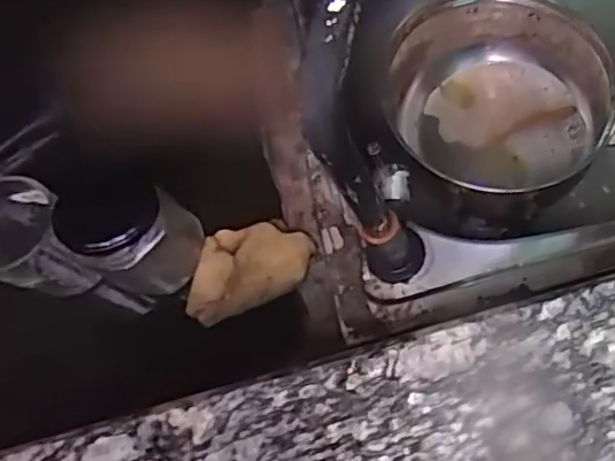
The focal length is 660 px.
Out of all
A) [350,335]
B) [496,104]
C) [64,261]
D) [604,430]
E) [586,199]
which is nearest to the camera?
[604,430]

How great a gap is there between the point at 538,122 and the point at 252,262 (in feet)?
1.104

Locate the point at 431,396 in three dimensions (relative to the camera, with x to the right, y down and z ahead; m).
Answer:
(0.059, 0.077, 0.311)

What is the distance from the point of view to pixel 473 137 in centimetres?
65.6

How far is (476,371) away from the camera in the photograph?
0.307 m

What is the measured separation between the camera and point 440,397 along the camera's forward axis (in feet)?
1.013

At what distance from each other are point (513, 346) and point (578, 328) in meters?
0.033

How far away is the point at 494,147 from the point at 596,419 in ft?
1.319

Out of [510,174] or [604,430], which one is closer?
[604,430]

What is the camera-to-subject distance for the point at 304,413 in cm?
32.5

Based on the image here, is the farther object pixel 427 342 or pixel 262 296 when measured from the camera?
pixel 262 296

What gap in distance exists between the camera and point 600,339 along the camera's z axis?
29.7cm

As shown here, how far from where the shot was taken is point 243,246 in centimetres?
49.3

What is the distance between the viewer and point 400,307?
0.467 m

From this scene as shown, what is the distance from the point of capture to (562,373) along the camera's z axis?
29.9 centimetres

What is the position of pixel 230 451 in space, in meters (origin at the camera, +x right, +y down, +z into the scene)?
(-0.031, 0.100, 0.330)

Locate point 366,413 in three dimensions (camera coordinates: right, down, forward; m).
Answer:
(0.029, 0.085, 0.318)

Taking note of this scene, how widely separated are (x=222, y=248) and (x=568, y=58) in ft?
1.238

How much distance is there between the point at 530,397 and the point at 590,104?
1.308 ft

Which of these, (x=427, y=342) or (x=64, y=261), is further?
(x=64, y=261)

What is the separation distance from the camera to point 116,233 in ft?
1.470

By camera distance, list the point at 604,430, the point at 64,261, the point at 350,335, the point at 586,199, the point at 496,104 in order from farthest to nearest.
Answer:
the point at 496,104 → the point at 586,199 → the point at 64,261 → the point at 350,335 → the point at 604,430

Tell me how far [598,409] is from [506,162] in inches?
15.25
